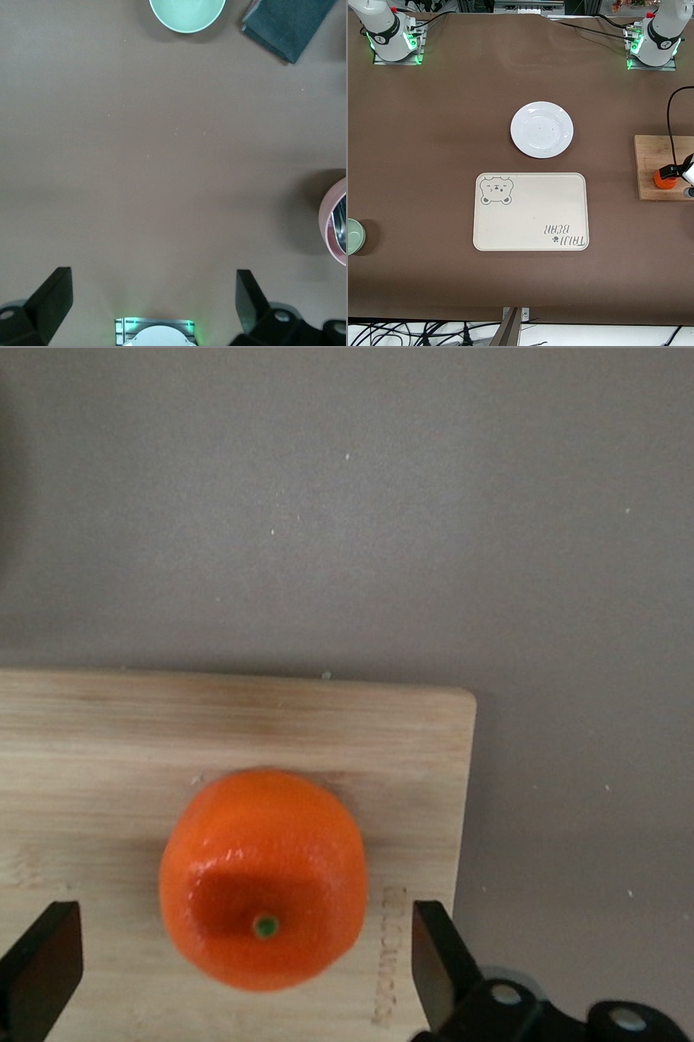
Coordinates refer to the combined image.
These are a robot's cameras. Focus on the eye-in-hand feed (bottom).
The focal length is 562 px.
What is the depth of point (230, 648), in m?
0.230
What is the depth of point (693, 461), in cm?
22.5
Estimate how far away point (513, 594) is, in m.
0.231
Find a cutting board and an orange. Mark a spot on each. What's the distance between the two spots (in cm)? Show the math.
Cutting board: at (107, 768), depth ≈ 22.3 cm
Orange: at (266, 879), depth ≈ 17.4 cm
Difference in the image plane ≈ 7.1 cm
Depth difference = 22.3 - 17.4 = 4.9 cm
Total distance = sqrt(difference in the image plane^2 + depth difference^2) = sqrt(7.1^2 + 4.9^2) = 8.6 cm
